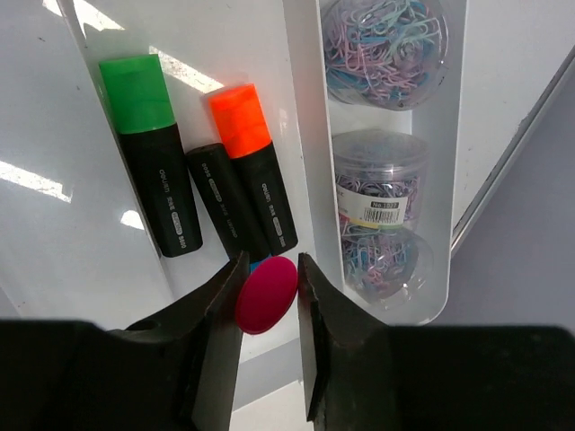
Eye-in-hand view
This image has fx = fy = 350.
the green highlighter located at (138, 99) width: 2.7 cm
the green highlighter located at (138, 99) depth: 15.8 cm
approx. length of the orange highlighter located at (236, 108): 9.7 cm
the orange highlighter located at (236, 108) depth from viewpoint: 18.0 cm
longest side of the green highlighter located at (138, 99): 10.1 cm
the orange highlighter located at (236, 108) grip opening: 2.3 cm
